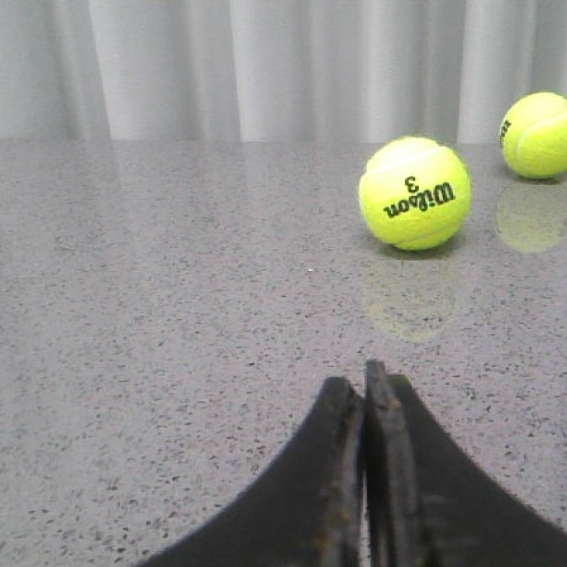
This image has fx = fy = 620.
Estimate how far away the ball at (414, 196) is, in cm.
36.0
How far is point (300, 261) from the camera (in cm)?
37.1
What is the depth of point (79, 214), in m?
0.453
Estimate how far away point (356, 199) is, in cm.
47.3
